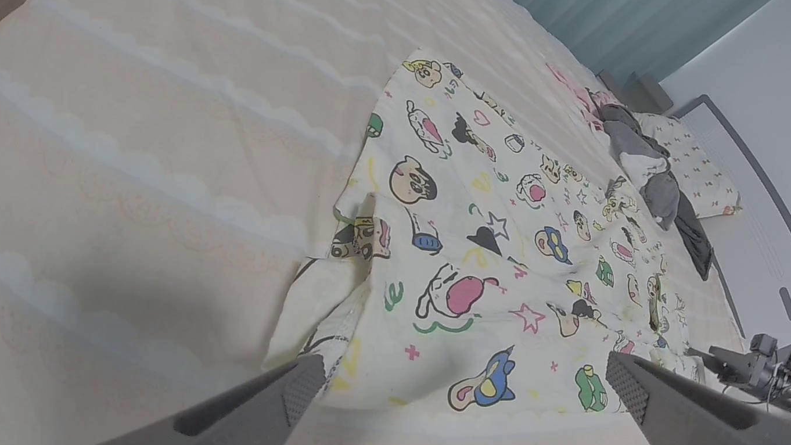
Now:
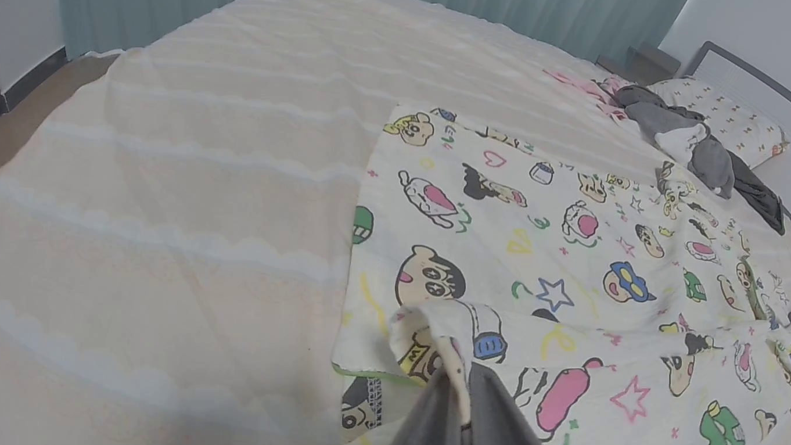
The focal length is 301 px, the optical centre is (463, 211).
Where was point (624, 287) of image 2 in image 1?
[550, 246]
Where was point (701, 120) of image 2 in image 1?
[666, 156]
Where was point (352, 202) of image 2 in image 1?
[369, 109]
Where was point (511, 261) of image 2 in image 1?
[473, 192]
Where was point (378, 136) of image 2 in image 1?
[397, 68]
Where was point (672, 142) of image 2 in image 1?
[634, 164]
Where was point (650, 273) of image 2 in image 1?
[574, 247]
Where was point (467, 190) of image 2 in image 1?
[454, 132]
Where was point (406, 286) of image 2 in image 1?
[398, 177]
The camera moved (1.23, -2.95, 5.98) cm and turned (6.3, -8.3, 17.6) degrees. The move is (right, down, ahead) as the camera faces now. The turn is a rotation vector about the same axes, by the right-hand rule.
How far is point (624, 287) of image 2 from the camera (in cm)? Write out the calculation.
Same point in image 1: (550, 246)
Lens distortion: too large to triangulate
Estimated depth ≈ 22.2 cm
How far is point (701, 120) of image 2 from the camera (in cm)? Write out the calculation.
Same point in image 1: (666, 156)
Lens distortion: too large to triangulate
Estimated depth ≈ 59.2 cm
